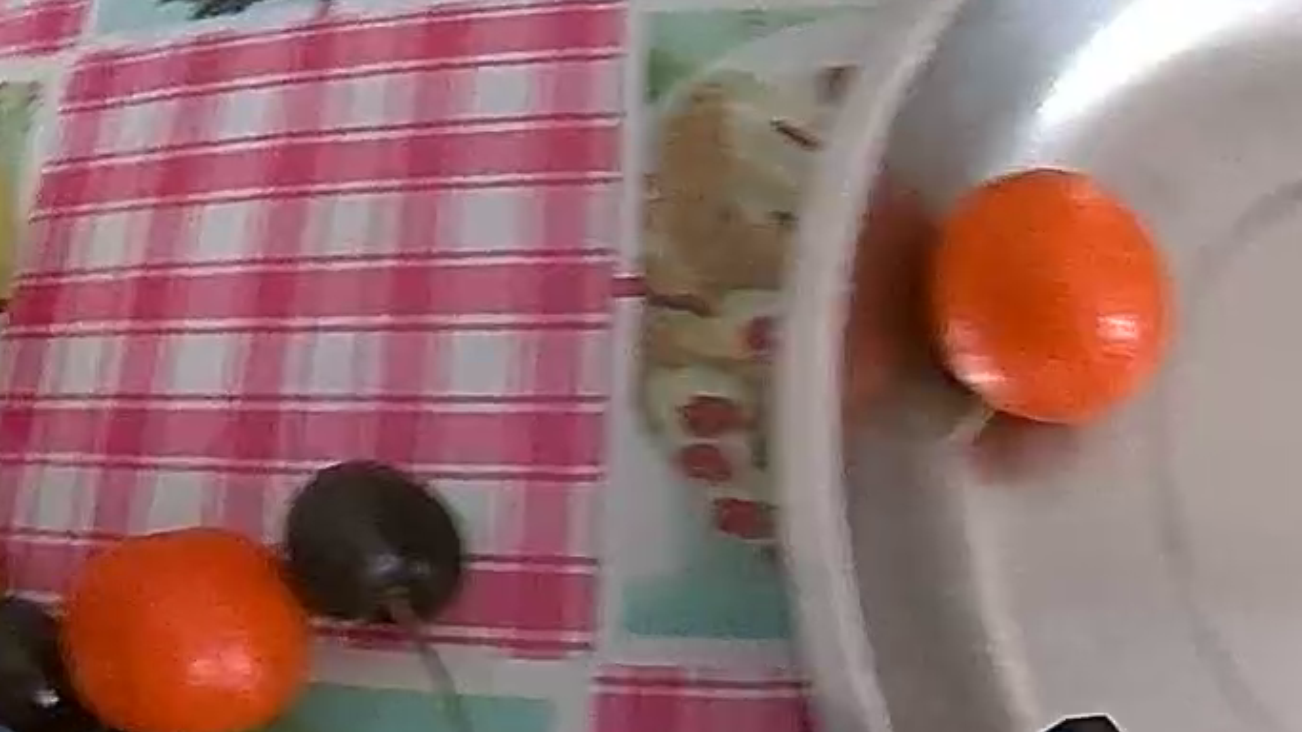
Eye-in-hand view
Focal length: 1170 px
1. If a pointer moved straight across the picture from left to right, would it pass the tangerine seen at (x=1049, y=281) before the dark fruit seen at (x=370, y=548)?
no
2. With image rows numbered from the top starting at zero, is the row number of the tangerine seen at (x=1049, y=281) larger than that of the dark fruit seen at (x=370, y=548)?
no
